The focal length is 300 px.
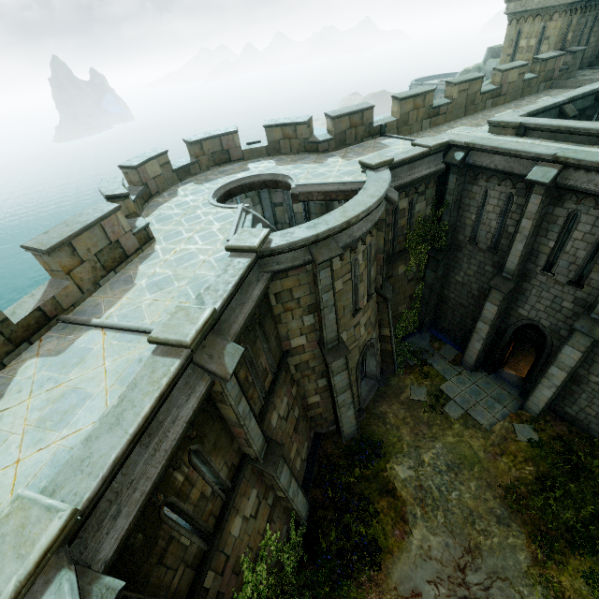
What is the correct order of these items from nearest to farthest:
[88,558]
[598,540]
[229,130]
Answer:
1. [88,558]
2. [598,540]
3. [229,130]

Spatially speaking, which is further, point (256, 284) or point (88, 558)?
point (256, 284)

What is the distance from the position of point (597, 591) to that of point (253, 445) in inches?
453

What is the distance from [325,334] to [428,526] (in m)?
8.21

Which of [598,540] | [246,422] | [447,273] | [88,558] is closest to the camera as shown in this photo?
[88,558]

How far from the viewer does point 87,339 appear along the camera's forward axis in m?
6.22

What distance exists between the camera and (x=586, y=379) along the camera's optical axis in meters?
11.7

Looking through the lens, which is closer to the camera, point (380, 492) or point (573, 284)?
point (573, 284)

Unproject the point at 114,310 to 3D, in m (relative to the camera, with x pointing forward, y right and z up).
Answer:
(6.87, -4.24, -0.25)

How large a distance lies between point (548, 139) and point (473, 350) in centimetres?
966

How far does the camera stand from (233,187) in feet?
42.5

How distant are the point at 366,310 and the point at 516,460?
861 cm

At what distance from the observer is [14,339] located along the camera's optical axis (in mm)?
6023

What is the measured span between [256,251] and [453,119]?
16151 millimetres

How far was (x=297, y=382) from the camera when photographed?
39.3 ft

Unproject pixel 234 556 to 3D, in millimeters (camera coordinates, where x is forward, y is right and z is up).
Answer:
(7844, -1704, -6728)

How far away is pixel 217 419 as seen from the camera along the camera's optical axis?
6.91m

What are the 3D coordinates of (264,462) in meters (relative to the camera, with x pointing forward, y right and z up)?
(8.48, -0.99, -4.63)

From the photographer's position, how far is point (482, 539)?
34.8ft

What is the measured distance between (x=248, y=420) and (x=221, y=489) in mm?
1989

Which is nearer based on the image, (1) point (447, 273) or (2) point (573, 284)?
(2) point (573, 284)

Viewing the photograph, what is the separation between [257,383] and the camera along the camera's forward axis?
29.9ft

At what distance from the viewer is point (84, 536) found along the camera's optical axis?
3828mm
